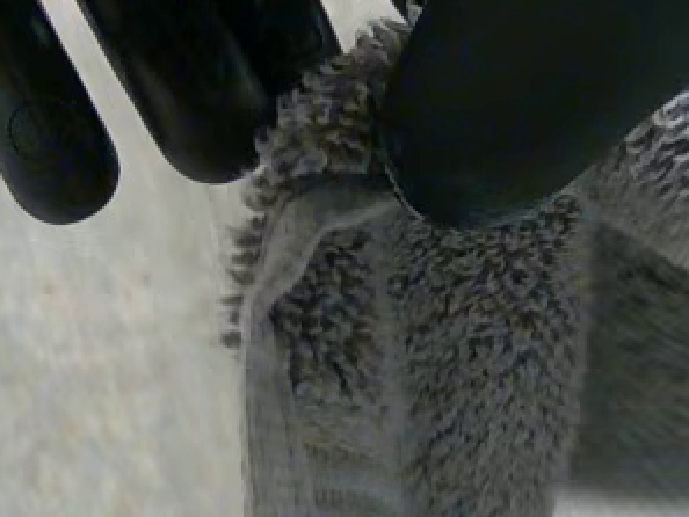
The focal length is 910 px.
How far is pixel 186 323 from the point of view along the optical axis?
668 millimetres

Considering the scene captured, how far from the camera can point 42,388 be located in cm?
63.3

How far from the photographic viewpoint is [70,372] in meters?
0.64

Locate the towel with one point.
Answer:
(437, 369)

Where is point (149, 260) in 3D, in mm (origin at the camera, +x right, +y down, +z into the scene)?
(-141, 1, 660)

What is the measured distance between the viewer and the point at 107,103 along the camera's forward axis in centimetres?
65.5

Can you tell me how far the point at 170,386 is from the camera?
663mm

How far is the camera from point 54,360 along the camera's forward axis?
63.6 centimetres

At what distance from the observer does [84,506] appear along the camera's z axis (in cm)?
64.1

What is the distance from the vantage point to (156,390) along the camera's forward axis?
2.164 ft
